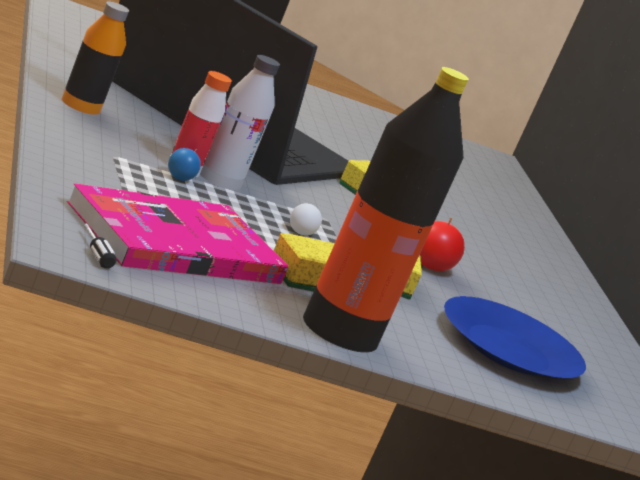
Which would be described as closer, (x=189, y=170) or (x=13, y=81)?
(x=189, y=170)

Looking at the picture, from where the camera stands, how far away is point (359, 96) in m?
5.65

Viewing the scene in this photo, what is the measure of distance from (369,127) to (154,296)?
0.96 meters

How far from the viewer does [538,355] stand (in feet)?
6.75

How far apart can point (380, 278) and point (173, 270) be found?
222mm

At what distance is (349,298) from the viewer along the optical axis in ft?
6.03

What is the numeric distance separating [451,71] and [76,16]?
96.3 cm

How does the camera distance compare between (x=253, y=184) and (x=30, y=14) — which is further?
(x=30, y=14)

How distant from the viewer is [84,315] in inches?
132.18

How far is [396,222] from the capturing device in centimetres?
180.7

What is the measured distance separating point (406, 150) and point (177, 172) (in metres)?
0.42

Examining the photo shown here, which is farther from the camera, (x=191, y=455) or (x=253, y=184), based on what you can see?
(x=191, y=455)

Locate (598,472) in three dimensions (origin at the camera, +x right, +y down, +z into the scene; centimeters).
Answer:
(35.8, 29.9, 224.4)

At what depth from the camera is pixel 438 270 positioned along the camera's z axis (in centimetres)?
218.5

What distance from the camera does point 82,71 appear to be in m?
2.20

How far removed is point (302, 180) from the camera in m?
2.31

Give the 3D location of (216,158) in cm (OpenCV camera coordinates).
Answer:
(-12.8, -10.1, 216.0)
